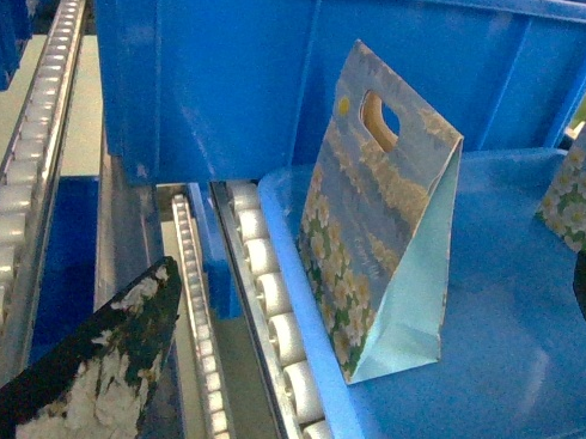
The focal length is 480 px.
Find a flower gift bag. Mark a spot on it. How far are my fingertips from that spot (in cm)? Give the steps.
Where the fingertips would meet: pixel (382, 271), depth: about 10.0 cm
Flower gift bag: pixel (376, 223), depth: about 23.9 cm
Forward = object depth - fingertip depth = 23.9 - 10.0 = 13.9 cm
Right of the fingertips: about 0.9 cm
Down from the fingertips: about 0.8 cm
Total distance = sqrt(forward^2 + right^2 + down^2) = sqrt(13.9^2 + 0.9^2 + 0.8^2) = 14.0 cm
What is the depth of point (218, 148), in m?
0.358
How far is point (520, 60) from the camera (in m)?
0.424
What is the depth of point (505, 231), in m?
0.411
